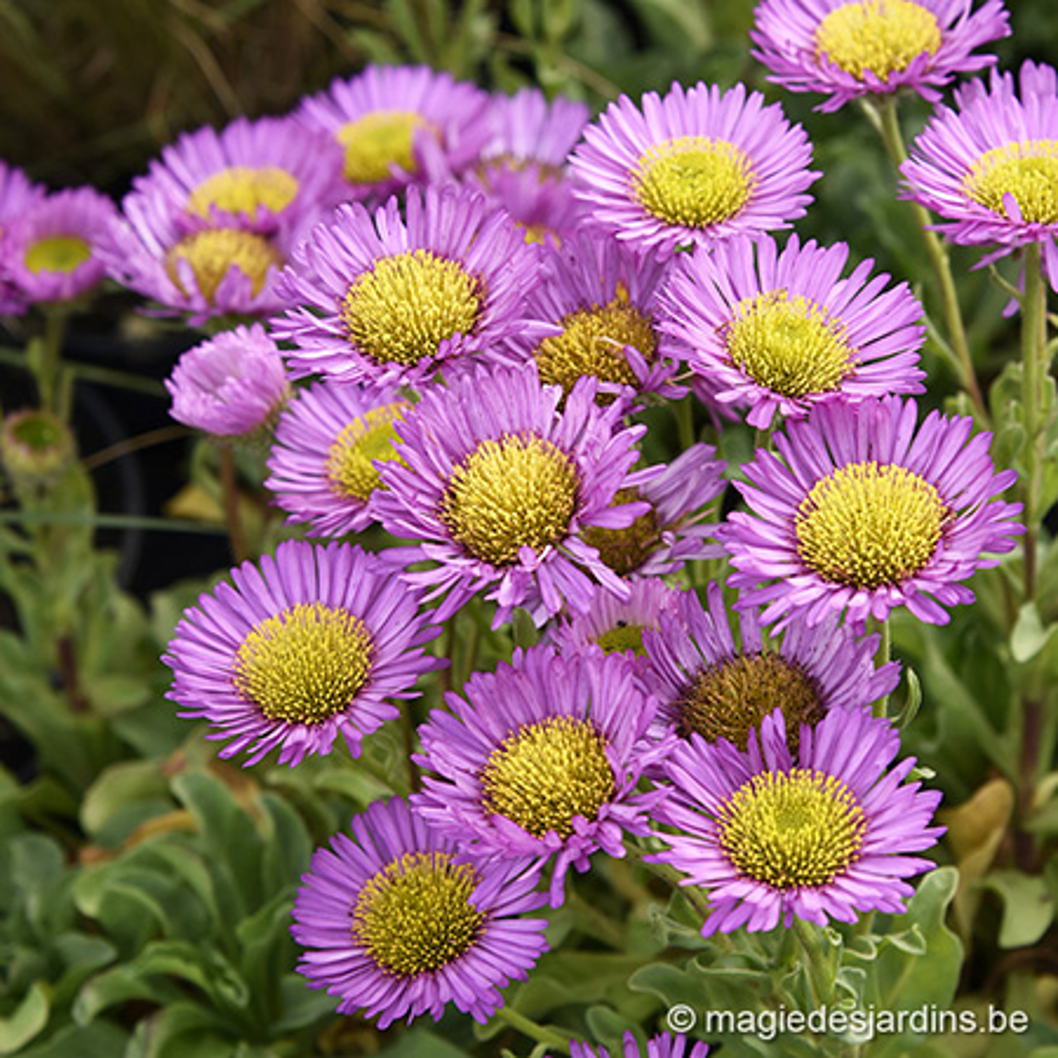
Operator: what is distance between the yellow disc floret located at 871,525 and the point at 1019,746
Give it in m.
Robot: 0.134
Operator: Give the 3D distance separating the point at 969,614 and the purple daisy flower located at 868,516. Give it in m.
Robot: 0.133
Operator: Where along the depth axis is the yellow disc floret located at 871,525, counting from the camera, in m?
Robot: 0.303
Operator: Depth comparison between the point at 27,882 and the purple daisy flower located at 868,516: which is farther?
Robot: point at 27,882
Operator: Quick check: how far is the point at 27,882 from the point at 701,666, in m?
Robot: 0.183
